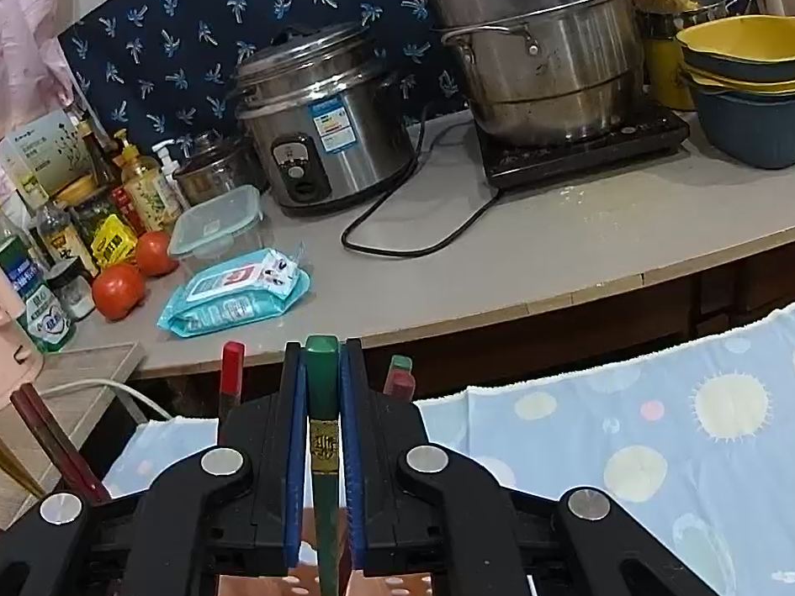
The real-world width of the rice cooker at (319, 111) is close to 23.4 centimetres.
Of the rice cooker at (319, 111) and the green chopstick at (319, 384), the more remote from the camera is the rice cooker.
